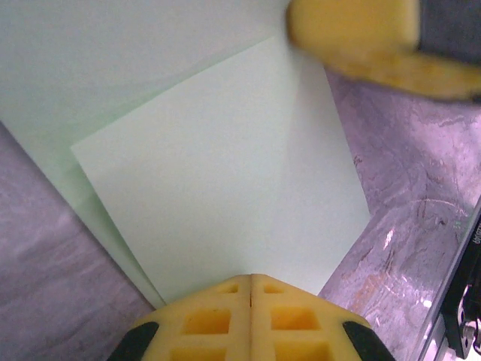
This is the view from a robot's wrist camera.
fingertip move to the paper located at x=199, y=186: 13 millimetres to the left, 36 millimetres up, 3 millimetres forward
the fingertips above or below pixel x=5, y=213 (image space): below
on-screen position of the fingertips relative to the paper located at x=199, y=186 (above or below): below
